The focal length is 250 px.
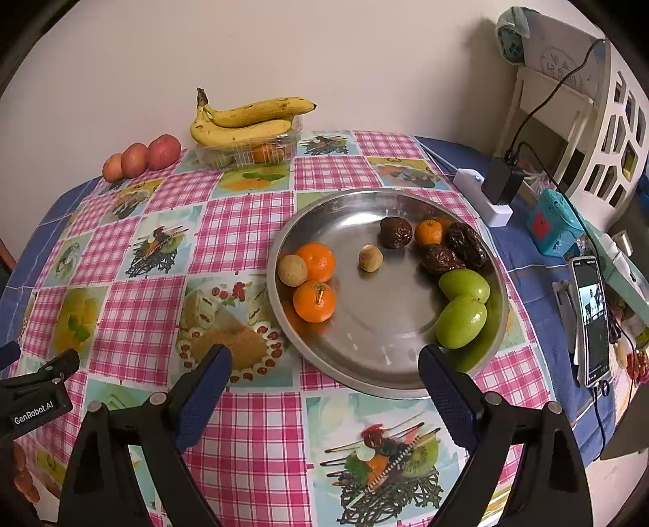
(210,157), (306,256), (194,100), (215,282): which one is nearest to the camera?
(306,256)

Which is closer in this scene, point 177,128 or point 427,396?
point 427,396

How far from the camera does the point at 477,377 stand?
7.17 inches

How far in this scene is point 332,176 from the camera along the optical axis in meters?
0.34

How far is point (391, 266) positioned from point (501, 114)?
578 mm

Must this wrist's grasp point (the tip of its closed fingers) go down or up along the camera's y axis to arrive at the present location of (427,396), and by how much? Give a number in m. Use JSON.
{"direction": "down", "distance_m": 0.046}

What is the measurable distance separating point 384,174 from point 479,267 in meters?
0.20

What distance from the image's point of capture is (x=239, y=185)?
0.33 meters

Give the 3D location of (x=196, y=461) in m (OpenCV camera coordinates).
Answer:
(-0.100, 0.144, 0.137)

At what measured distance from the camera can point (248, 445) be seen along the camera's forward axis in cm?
15.1

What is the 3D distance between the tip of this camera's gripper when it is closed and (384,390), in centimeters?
6.2

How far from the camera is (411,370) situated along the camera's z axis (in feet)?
0.63

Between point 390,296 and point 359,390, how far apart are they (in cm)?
10.8

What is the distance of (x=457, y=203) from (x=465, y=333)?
22.1cm

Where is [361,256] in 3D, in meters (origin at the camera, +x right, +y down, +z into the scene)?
(0.038, -0.022, 0.246)

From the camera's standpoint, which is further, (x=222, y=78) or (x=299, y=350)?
(x=222, y=78)

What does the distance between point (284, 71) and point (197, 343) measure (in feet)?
1.63

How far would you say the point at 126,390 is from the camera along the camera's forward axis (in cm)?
16.7

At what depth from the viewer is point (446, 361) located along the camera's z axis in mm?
86

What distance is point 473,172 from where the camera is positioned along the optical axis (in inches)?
13.56

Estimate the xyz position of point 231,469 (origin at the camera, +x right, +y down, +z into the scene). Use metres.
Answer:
(-0.069, 0.144, 0.137)

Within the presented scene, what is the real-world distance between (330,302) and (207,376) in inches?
5.19

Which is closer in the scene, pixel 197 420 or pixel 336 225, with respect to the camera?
pixel 197 420

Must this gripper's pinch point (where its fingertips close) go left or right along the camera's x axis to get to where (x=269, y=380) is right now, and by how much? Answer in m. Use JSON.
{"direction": "left", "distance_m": 0.045}

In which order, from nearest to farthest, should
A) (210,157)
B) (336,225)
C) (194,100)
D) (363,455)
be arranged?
(363,455), (336,225), (210,157), (194,100)

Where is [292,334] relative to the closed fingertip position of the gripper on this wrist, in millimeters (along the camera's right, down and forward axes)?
(-24, 5, 49)

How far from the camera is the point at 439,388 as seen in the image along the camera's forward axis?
0.271 feet
